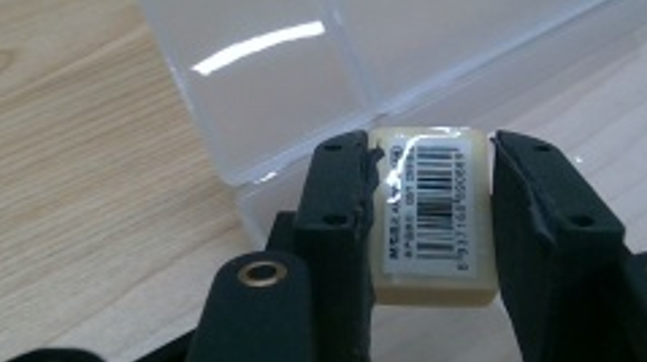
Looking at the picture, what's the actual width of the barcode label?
15mm
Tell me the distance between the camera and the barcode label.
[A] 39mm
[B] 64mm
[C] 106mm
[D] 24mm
[C]
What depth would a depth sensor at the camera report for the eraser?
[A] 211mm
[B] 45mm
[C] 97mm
[C]
